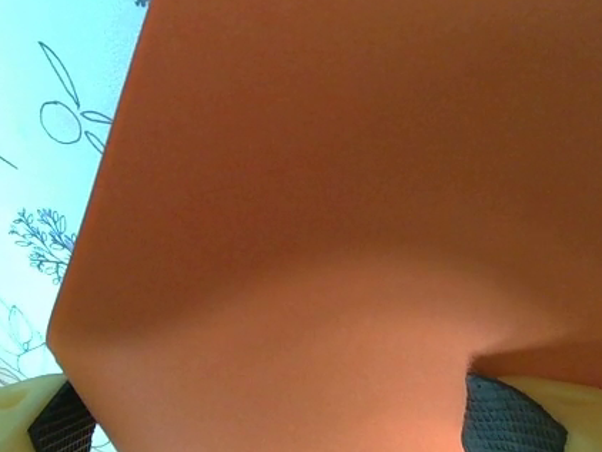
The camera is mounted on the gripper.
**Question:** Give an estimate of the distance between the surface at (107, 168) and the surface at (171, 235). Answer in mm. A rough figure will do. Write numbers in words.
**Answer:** Thirteen millimetres.

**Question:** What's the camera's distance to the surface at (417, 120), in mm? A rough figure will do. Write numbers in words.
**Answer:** Seventy-three millimetres.

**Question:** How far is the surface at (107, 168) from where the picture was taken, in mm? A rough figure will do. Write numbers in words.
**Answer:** Seventy-nine millimetres.

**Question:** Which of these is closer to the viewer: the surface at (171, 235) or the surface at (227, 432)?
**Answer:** The surface at (171, 235).

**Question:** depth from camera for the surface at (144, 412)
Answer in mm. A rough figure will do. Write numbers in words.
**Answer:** Ninety-nine millimetres.

